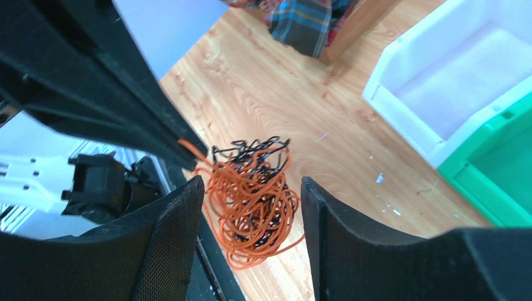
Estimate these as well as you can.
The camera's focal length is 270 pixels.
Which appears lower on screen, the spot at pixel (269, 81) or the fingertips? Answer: the fingertips
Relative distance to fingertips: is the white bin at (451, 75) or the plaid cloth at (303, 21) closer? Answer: the plaid cloth
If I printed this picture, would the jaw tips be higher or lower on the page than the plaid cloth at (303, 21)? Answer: lower
